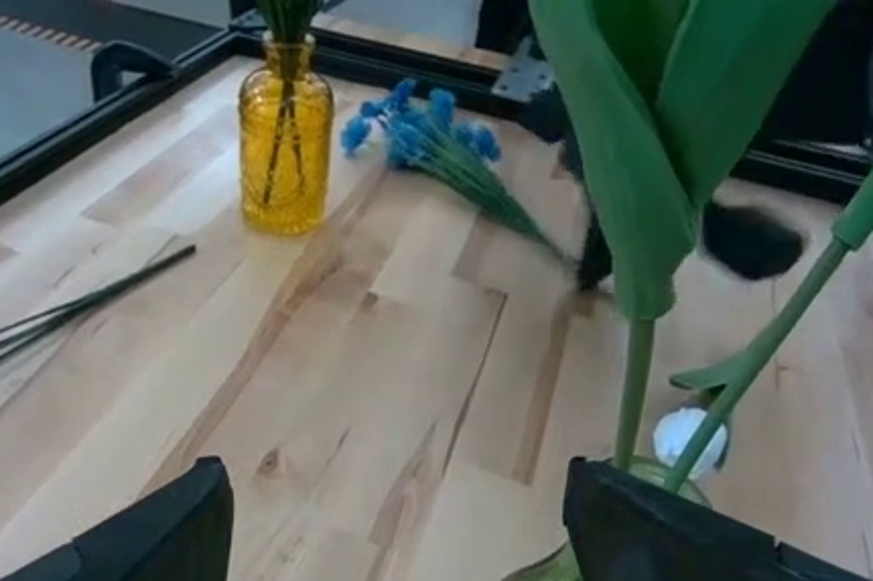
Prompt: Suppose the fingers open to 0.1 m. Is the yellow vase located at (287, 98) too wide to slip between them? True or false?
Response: False.

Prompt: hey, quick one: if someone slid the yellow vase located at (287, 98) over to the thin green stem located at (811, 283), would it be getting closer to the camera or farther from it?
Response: Closer.

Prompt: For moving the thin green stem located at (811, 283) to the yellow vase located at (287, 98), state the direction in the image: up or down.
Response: Up.

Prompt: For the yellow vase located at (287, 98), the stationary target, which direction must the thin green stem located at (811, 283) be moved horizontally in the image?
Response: Left.

